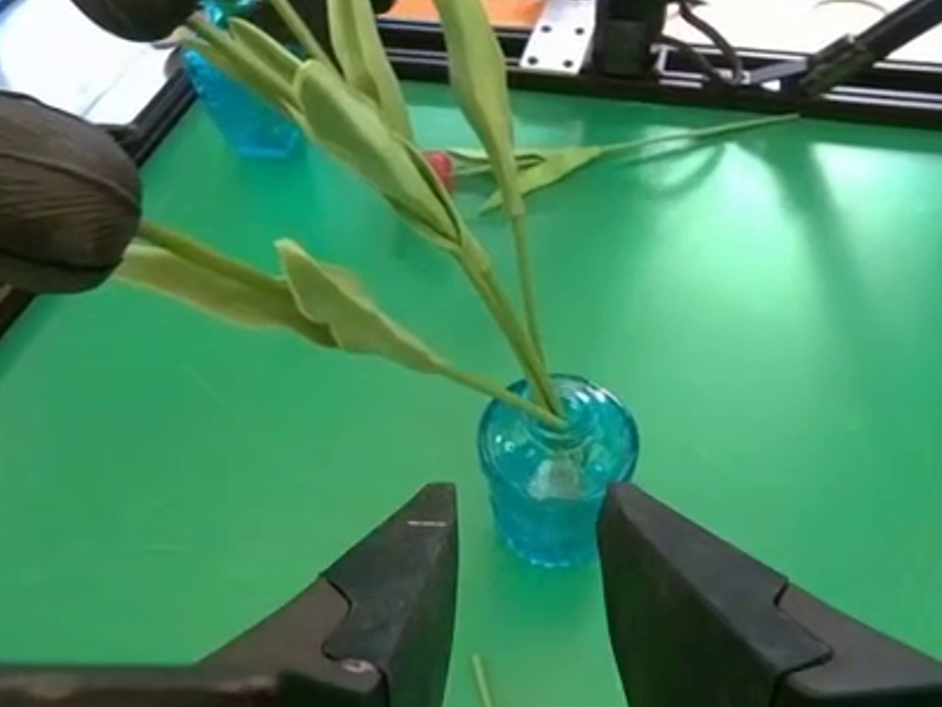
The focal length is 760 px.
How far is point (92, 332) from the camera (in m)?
0.509
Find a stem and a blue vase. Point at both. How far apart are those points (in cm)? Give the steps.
Stem: at (482, 684), depth ~ 35.1 cm
Blue vase: at (550, 466), depth ~ 32.7 cm
Gap in the image plane ~ 10.7 cm
Depth gap = 35.1 - 32.7 = 2.4 cm
Straight-line distance = sqrt(gap in the image plane**2 + depth gap**2) = sqrt(10.7**2 + 2.4**2) = 11.0 cm
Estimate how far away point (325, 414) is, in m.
0.455
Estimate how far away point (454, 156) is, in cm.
59.0
